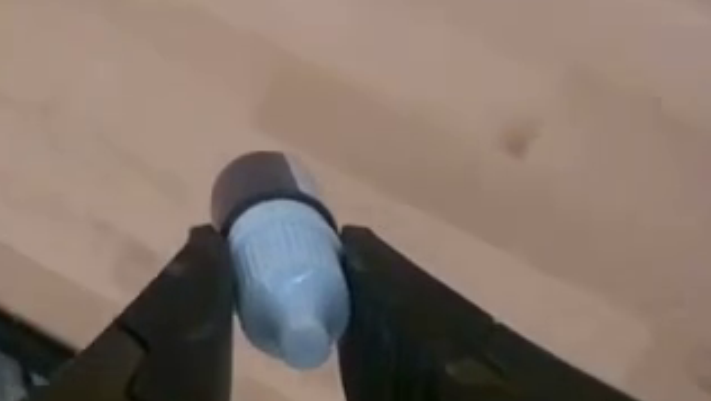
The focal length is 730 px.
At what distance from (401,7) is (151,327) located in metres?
0.312

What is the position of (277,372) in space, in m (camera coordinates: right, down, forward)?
(-0.048, 0.101, 0.437)

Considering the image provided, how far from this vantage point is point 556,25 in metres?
0.353

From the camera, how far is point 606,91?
0.360 meters

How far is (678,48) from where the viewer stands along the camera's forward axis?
0.350 meters

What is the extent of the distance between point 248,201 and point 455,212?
0.284 metres

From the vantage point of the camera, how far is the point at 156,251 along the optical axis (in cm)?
42.5

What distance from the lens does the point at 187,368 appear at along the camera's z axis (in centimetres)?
6.2

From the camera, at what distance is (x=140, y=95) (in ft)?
1.288

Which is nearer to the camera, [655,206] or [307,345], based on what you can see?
[307,345]

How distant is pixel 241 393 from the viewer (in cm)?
44.7

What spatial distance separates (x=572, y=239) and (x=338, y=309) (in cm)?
30.7

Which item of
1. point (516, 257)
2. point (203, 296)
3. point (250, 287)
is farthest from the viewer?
point (516, 257)

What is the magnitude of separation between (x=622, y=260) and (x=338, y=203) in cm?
14.0

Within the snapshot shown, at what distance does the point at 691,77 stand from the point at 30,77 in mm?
342

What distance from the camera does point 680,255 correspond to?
0.381 metres

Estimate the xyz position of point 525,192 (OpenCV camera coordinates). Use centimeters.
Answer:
(8.1, -0.5, 38.1)

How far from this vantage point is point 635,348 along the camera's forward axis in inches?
15.77

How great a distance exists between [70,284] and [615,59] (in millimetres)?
332

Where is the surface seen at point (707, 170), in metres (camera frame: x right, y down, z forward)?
(0.159, -0.015, 0.367)

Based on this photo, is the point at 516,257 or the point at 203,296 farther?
the point at 516,257

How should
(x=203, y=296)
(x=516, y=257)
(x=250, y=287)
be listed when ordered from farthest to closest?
(x=516, y=257) → (x=250, y=287) → (x=203, y=296)

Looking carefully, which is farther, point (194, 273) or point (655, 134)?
point (655, 134)
